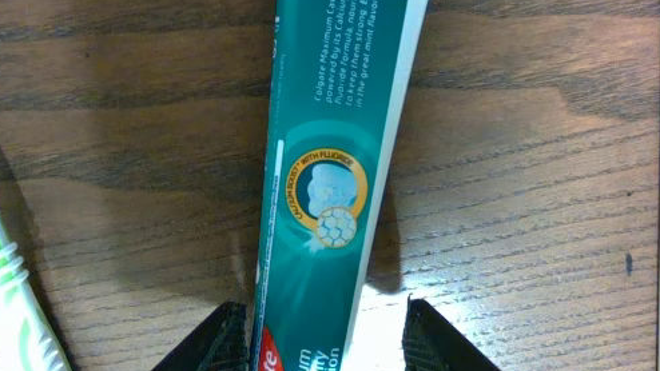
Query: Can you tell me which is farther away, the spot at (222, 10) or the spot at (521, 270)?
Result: The spot at (521, 270)
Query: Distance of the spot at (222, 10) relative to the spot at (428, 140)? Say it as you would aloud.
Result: Fifty-one millimetres
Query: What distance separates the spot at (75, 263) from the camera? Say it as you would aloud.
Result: Ninety-nine millimetres
